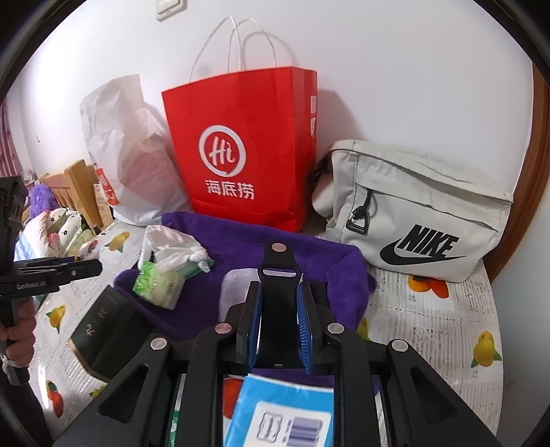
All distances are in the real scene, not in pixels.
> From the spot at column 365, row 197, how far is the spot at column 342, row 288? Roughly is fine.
A string stretched from the spot at column 365, row 197 to the spot at column 342, row 288 would measure 13 centimeters.
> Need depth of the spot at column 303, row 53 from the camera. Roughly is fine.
Measured from the camera, the spot at column 303, row 53 is 26 centimeters away.
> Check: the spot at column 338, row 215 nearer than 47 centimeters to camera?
yes
